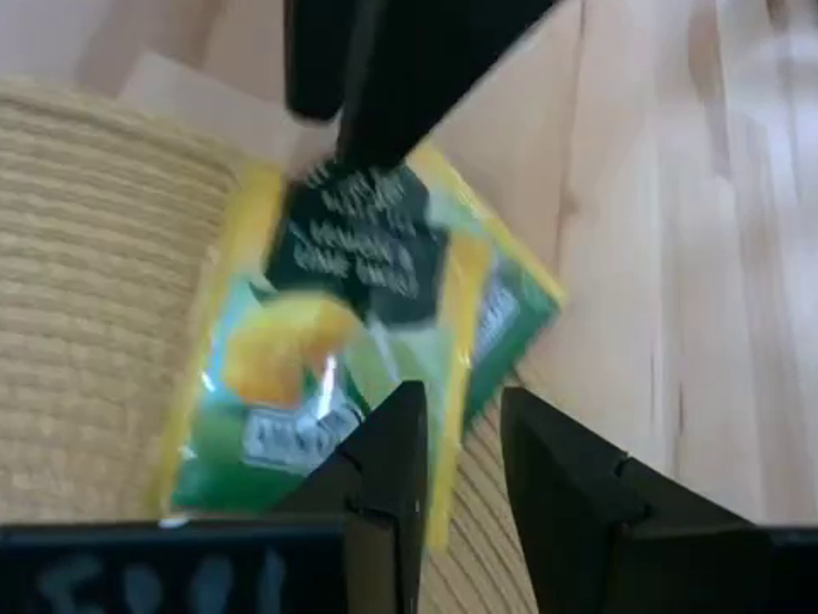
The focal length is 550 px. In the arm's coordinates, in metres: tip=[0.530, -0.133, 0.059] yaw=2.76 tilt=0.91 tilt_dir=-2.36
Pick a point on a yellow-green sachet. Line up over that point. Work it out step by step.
Yellow-green sachet: pixel (322, 341)
Going straight down, the gripper lands at: (403, 442)
Error right in the picture ≈ -0.026 m
Error up in the picture ≈ 0.016 m
Picture right, in the arm's axes = (cos(yaw), sin(yaw)) = (cos(2.76), sin(2.76)) = (-0.928, 0.372)
Picture up, in the arm's axes = (-sin(yaw), cos(yaw)) = (-0.372, -0.928)
Move = error right × picture right + error up × picture up = -0.026 × (-0.928, 0.372) + 0.016 × (-0.372, -0.928) = (0.018, -0.025) m
Goal = tip + move = (0.530, -0.133) + (0.018, -0.025) = (0.548, -0.158) m
Distance to move = √(0.018² + (-0.025)²) = 0.031 m
Lined up before moving (within 0.02 m)? 0.031 ≥ 0.02, so no
